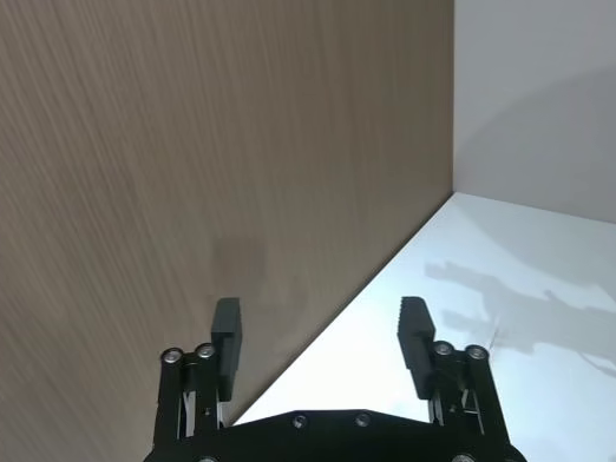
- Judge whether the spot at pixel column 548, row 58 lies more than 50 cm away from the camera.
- Yep.
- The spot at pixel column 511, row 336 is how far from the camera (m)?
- The spot at pixel column 511, row 336 sits about 0.560 m away.
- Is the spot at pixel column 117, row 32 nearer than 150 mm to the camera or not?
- Nope.
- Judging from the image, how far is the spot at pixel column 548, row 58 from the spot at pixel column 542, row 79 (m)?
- 0.031 m
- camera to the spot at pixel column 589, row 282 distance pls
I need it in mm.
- The camera is 619 mm from the spot at pixel column 589, row 282.
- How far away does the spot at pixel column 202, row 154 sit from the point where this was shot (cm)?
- Around 38.8 cm.
